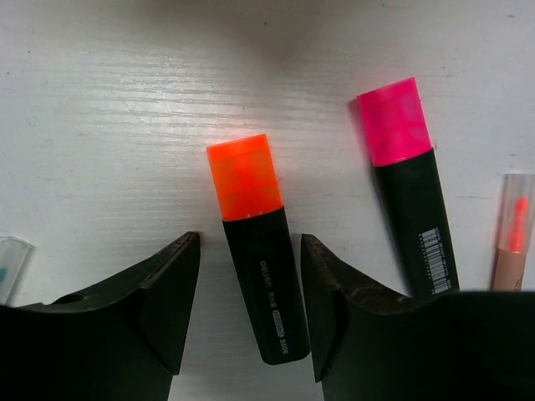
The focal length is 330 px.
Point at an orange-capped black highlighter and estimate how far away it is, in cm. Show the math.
Position in the image: (255, 242)
Endpoints: (236, 140), (287, 362)
Size in the image = √((287 - 236)² + (362 - 140)²) = 228 px
Real size ≈ 10.3 cm
Distance = focal length · real size / size in the image = 330 · 10.3 / 228 = 14.9 cm
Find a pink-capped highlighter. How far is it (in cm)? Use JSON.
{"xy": [410, 192], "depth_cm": 14.3}
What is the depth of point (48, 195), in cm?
14.2
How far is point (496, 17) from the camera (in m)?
0.150
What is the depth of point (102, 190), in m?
0.144
